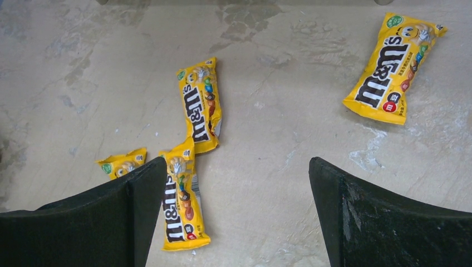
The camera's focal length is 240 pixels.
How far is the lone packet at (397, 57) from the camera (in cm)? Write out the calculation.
True size ~ 11.7 cm
Endpoints: (371, 118), (415, 19)
Size in the image = sqrt((415 - 371)**2 + (118 - 19)**2) = 108 px
Depth = focal length * true size / size in the image = 240 * 11.7 / 108 = 26.0 cm
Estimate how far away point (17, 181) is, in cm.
39.5
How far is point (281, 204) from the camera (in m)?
0.277
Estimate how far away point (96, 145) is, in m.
0.368
